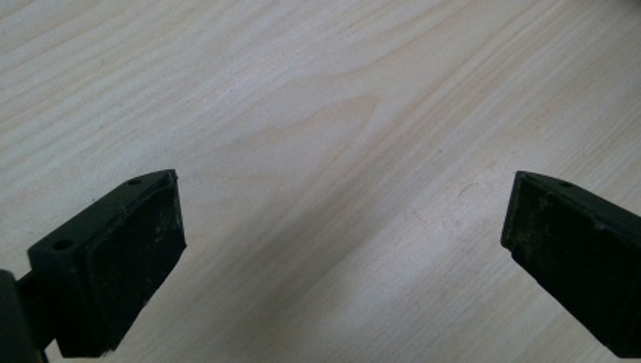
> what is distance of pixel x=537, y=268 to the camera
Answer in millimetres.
81
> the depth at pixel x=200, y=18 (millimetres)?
145
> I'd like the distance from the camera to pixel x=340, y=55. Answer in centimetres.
15.3
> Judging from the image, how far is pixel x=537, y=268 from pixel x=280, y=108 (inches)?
4.3
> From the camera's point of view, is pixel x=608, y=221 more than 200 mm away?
No.
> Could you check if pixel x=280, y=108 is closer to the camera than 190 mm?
Yes.
